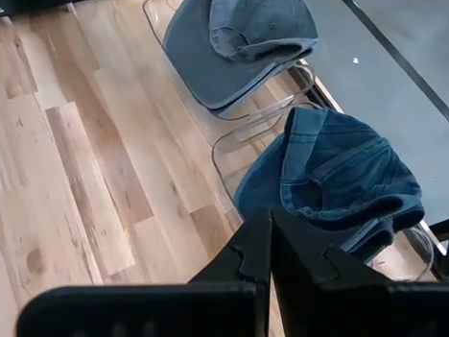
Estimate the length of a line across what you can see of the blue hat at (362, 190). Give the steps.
Actual size ≈ 19.8 cm
Opposite edges: (261, 154), (423, 213)
Size in pixels = √((423 − 261)² + (213 − 154)²) = 172 px
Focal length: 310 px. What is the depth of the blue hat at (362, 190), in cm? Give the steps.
Distance from the camera = focal length × actual size / size in pixels = 310 × 19.8 / 172 = 35.7 cm
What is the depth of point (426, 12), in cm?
216.7
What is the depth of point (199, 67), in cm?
50.1
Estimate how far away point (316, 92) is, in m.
0.554
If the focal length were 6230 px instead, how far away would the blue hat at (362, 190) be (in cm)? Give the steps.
Distance from the camera = focal length × actual size / size in pixels = 6230 × 19.8 / 172 = 717.2 cm
